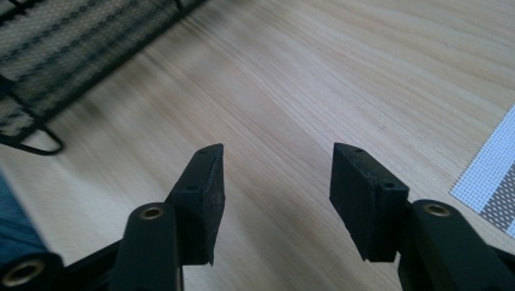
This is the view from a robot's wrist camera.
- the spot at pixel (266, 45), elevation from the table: 0.0 cm.
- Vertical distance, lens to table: 12.8 cm.
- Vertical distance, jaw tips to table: 2.2 cm.
